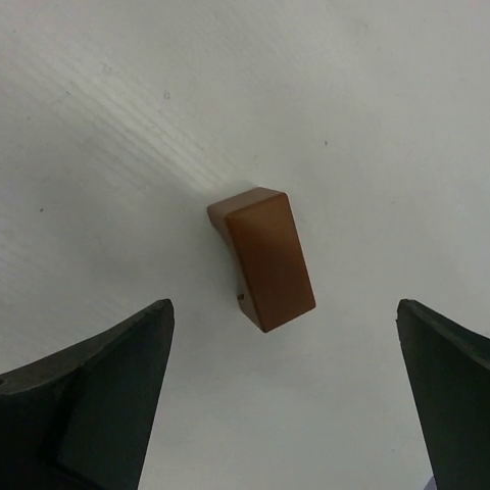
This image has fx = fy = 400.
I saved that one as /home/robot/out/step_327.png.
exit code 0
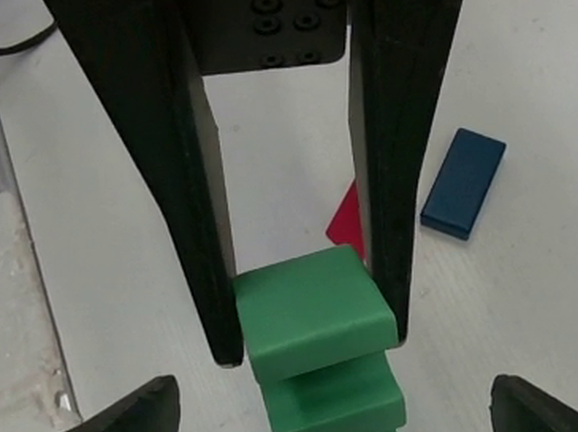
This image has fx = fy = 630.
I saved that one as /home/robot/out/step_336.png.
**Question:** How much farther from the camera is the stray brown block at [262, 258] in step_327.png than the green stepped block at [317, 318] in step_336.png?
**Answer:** 0.037 m

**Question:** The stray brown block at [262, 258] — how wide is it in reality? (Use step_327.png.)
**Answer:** 0.030 m

